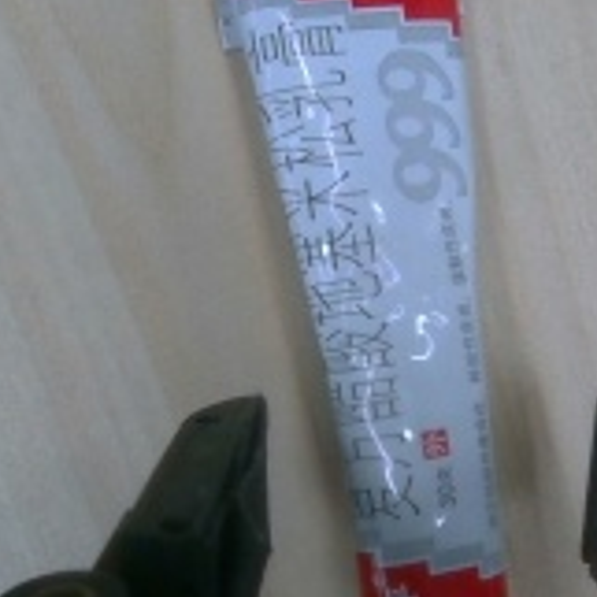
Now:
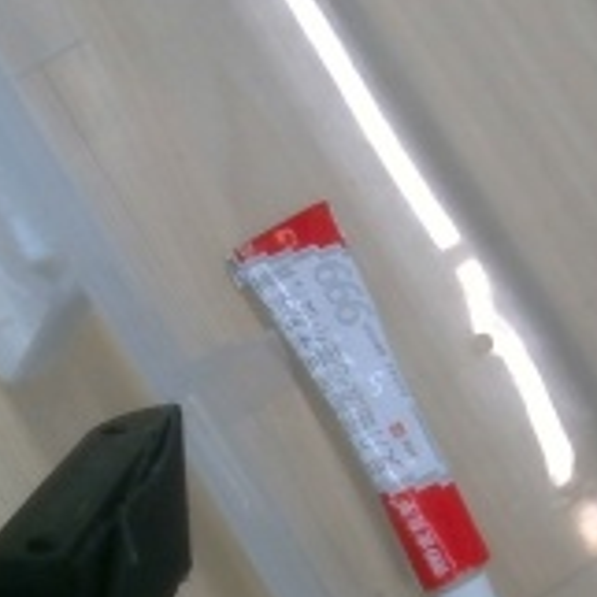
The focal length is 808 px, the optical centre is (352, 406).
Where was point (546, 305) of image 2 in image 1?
out of view
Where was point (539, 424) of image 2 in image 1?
out of view
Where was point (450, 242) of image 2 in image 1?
out of view
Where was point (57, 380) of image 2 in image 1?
out of view
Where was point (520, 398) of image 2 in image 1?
out of view
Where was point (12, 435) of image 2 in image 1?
out of view
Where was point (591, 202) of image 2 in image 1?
out of view
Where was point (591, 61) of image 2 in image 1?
out of view
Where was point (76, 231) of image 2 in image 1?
out of view
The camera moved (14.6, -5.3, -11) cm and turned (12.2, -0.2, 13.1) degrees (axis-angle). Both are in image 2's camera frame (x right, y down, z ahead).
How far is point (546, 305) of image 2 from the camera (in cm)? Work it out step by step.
Match in image 1: out of view, so can't triangulate
Estimated depth ≈ 23.6 cm
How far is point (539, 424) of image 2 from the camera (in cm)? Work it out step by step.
Match in image 1: out of view, so can't triangulate
Estimated depth ≈ 23.4 cm
